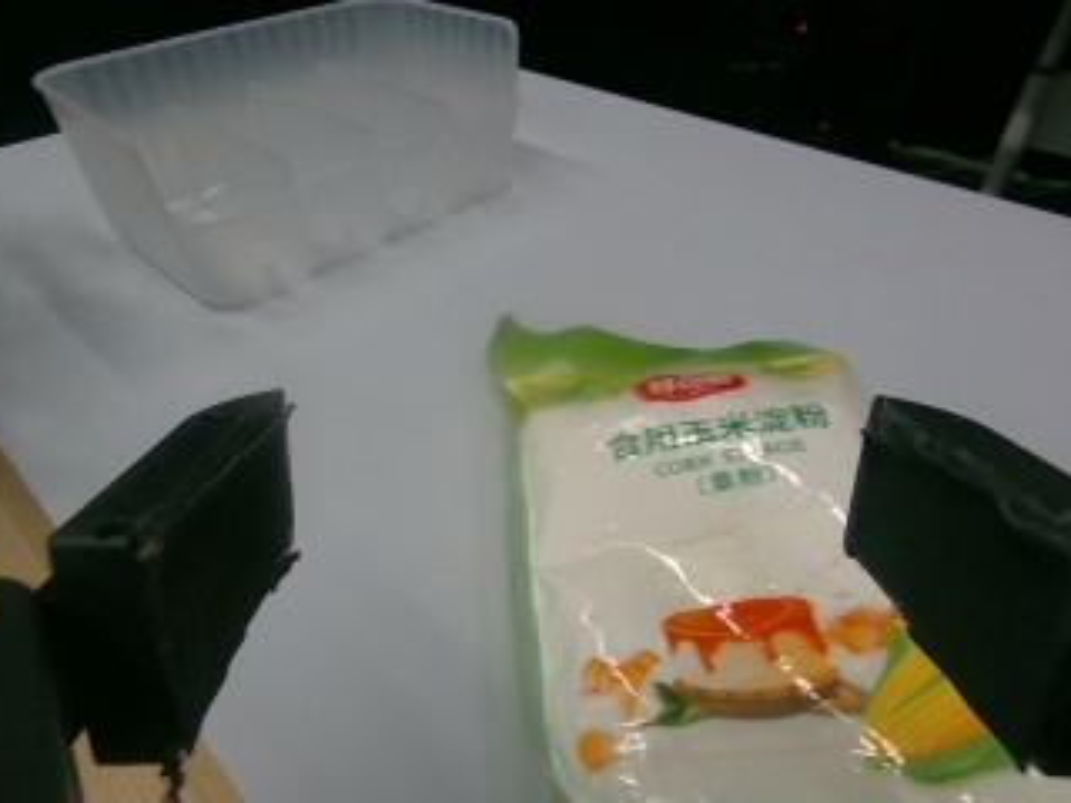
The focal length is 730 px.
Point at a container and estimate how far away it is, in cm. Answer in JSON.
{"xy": [269, 162], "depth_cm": 37.5}
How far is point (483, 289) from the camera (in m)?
0.37
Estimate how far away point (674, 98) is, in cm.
163.4
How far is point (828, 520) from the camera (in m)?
0.21
